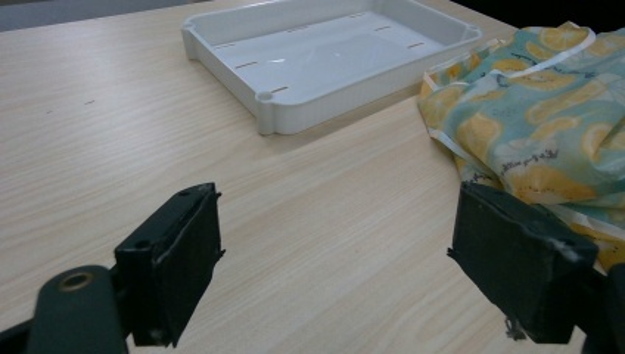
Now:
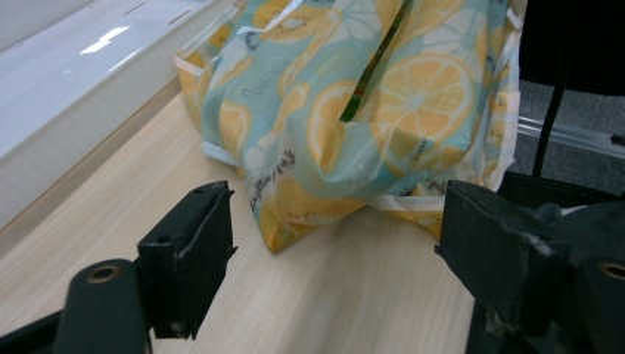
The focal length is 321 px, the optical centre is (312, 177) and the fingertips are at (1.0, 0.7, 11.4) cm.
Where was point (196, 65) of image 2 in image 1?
[434, 82]
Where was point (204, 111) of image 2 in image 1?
[451, 114]
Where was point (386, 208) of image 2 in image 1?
[577, 222]
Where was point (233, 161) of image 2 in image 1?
[458, 151]
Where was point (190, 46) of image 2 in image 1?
[434, 69]
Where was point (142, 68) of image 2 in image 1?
[399, 72]
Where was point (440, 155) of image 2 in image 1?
out of view
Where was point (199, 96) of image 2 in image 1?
[442, 103]
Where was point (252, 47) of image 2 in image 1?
[503, 85]
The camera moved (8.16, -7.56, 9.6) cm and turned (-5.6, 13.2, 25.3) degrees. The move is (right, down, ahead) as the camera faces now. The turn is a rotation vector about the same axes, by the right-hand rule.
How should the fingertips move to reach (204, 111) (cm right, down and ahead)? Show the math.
In image 1: (451, 114)
Lens distortion: small
Corrected for the turn = (451, 114) rotated by (5.6, -13.2, -25.3) degrees = (330, 49)
Parallax in x = 330 - 204 = 126 px
Pixels from centre = 330 - 312 = 18 px
Depth = (focal length * move right - pixels from centre * move ahead) / parallax = (321 * 8.16 - 18 * 9.6) / 126 = (2619.36 - 172.8) / 126 = 2446.56 / 126 = 19.4 cm
Right of the camera = (x - centre x) * depth / focal length = (204 - 312) * 19.4 / 321 = -6.5 cm
Down from the camera = (y - centre y) * depth / focal length = (111 - 177) * 19.4 / 321 = -4.0 cm
Offset = (right, down, depth) - fingertips = (-6.5, -4.0, 19.4) - (1.0, 0.7, 11.4) = (-7.5, -4.7, 8.0) cm
Between the fingers? no
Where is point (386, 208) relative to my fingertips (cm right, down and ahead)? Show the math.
In image 1: (577, 222)
Lens distortion: small
Corrected for the turn = (577, 222) rotated by (5.6, -13.2, -25.3) degrees = (463, 100)
Parallax in y = 100 - 208 = -108 px
Pixels from centre = 100 - 177 = -77 px
Depth = (focal length * move down - pixels from centre * move ahead) / parallax = (321 * (-7.56) - (-77) * 9.6) / (-108) = (-2426.76 - (-739.2)) / (-108) = -1687.56 / (-108) = 15.6 cm
Right of the camera = (x - centre x) * depth / focal length = (386 - 312) * 15.6 / 321 = 3.6 cm
Down from the camera = (y - centre y) * depth / focal length = (208 - 177) * 15.6 / 321 = 1.5 cm
Offset = (right, down, depth) - fingertips = (3.6, 1.5, 15.6) - (1.0, 0.7, 11.4) = (2.6, 0.8, 4.2) cm
Between the fingers? no
